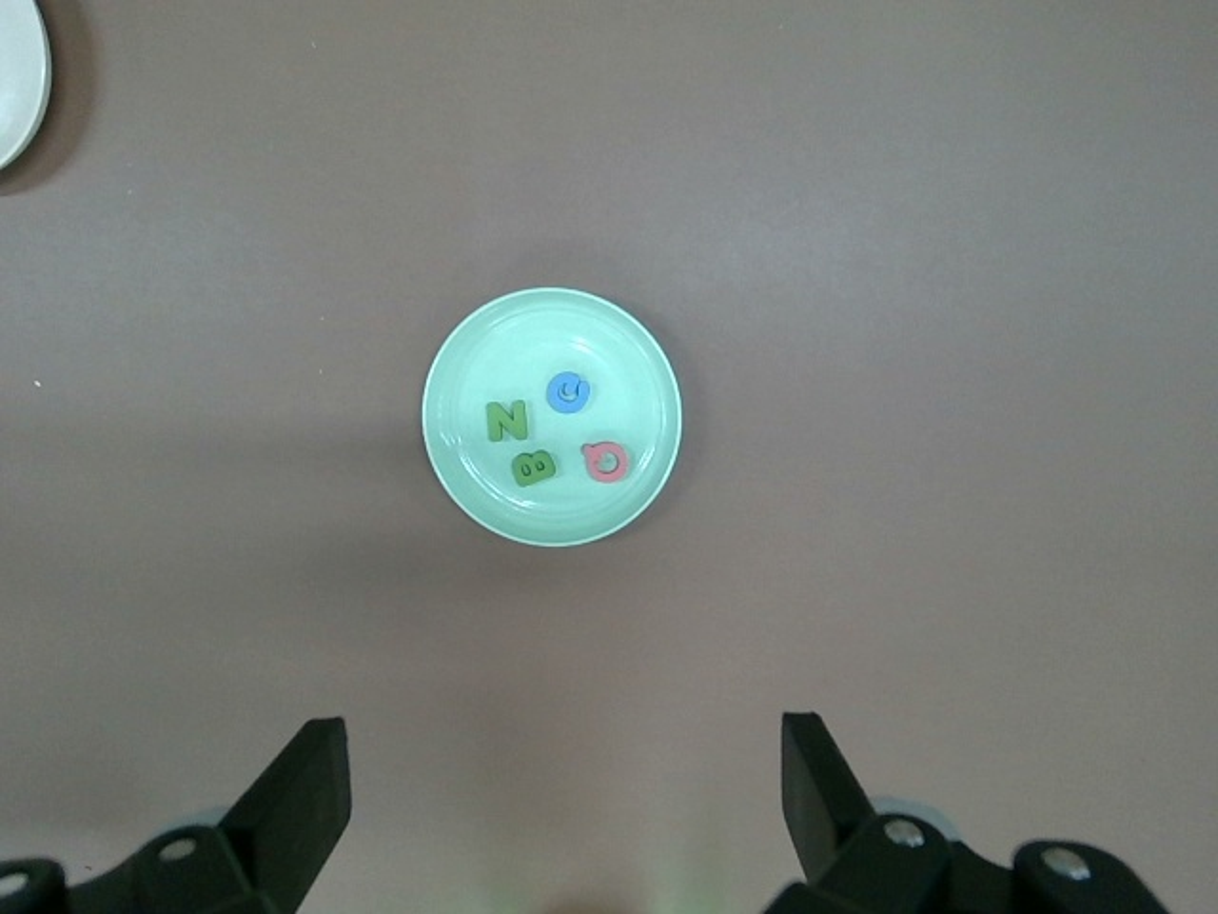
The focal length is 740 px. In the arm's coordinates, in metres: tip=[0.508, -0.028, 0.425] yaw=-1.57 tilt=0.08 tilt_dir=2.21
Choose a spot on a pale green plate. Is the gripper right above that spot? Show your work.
Pale green plate: at (552, 398)
Spot straight below the gripper: (627, 448)
Gap right in the image ≈ -0.058 m
Gap up in the image ≈ 0.039 m
Image right, in the arm's axes = (cos(yaw), sin(yaw)) = (cos(-1.57), sin(-1.57)) = (0.001, -1.000)
Image up, in the arm's axes = (-sin(yaw), cos(yaw)) = (1.000, 0.001)
Move = gap right × image right + gap up × image up = -0.058 × (0.001, -1.000) + 0.039 × (1.000, 0.001) = (0.039, 0.058) m
Goal = tip + move = (0.508, -0.028) + (0.039, 0.058) = (0.547, 0.030) m
Length of the move = √(0.039² + 0.058²) = 0.070 m
Lined up (within 0.02 m)? 0.070 ≥ 0.02, so no
